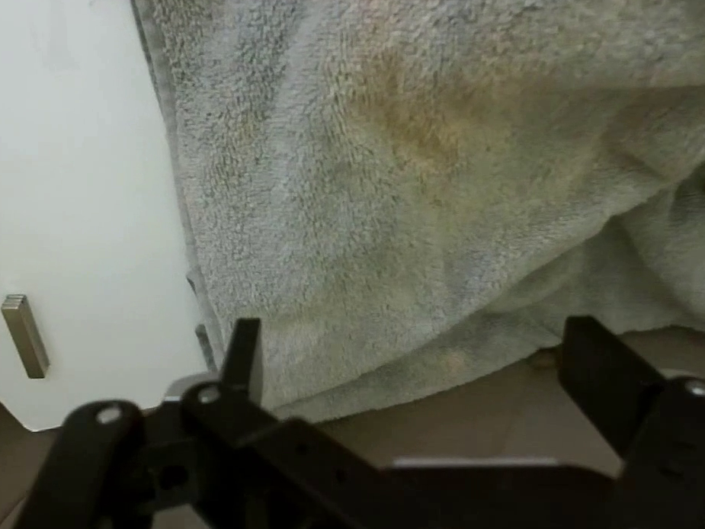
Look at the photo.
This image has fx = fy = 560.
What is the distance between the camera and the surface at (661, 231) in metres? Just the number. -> 0.285
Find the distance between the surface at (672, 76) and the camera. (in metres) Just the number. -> 0.195
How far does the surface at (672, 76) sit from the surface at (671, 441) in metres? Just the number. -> 0.145
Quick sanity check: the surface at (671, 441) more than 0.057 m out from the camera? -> Yes
